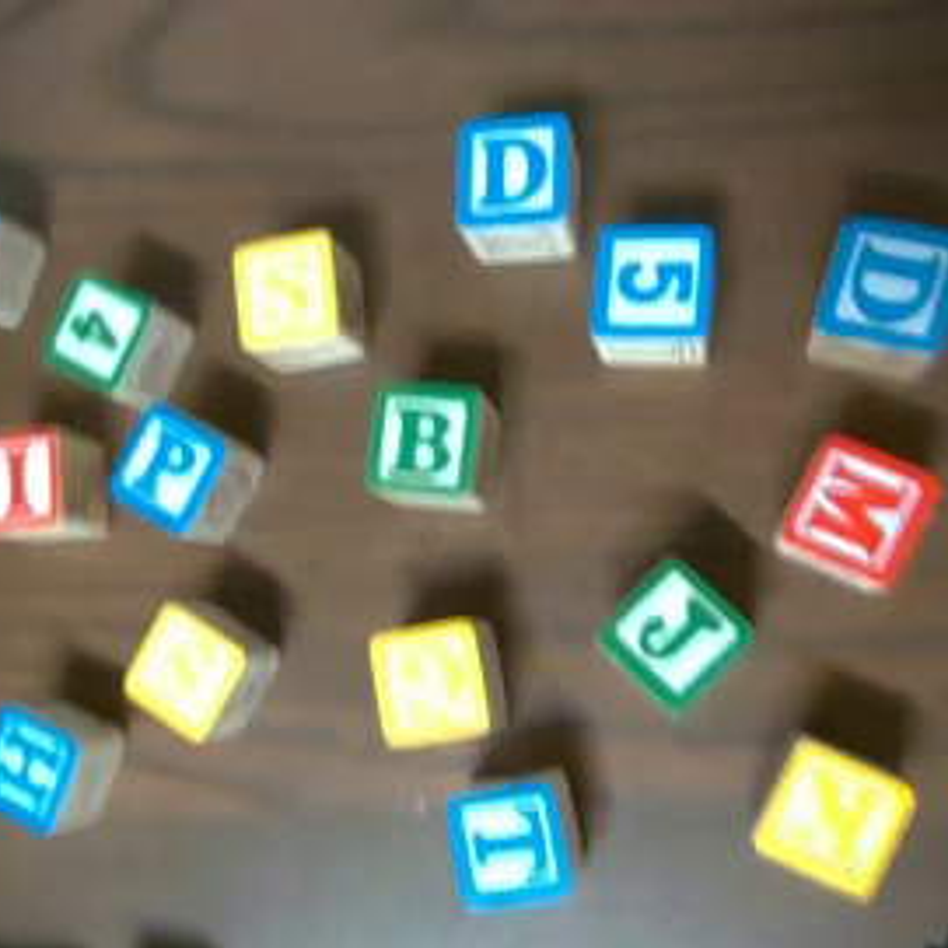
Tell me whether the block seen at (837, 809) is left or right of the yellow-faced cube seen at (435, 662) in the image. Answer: Right
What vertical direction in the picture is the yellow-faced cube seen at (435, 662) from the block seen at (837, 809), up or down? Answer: Up
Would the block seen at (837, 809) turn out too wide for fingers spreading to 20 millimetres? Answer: Yes
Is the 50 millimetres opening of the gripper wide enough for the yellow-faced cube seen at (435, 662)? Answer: Yes
